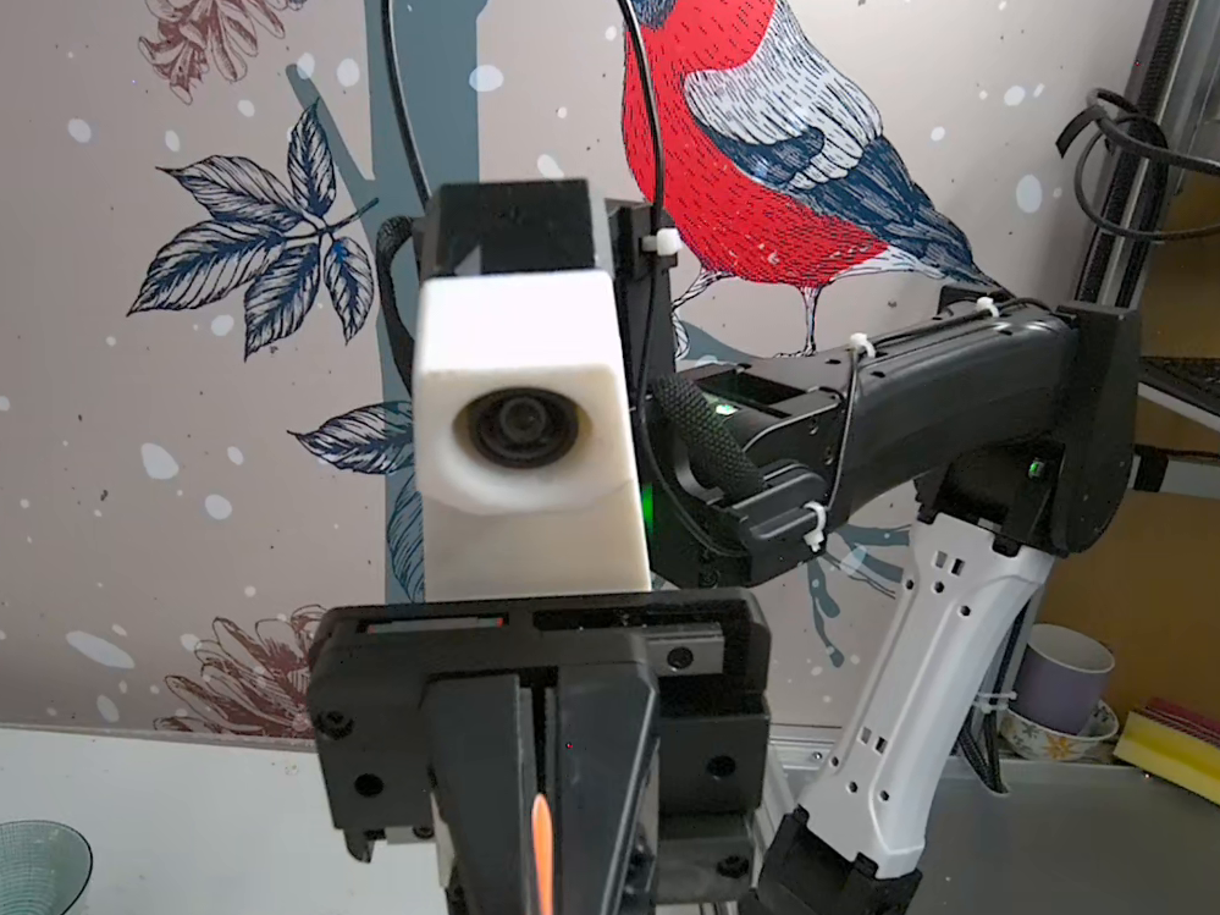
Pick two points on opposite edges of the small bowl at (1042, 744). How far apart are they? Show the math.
Physical span: about 12.0 cm
Opposite edges: (1003, 738), (1119, 730)
Span in pixels = sqrt((1119 - 1003)^2 + (738 - 730)^2) = 116 px
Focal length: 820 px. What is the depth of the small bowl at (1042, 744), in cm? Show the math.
Distance from the camera = focal length * physical span / span in pixels = 820 * 12.0 / 116 = 84.8 cm
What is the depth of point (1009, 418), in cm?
38.2
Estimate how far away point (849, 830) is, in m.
0.491
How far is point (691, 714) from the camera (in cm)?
18.3
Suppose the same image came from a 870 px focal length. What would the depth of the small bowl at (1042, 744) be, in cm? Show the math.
Distance from the camera = focal length * physical span / span in pixels = 870 * 12.0 / 116 = 90.0 cm
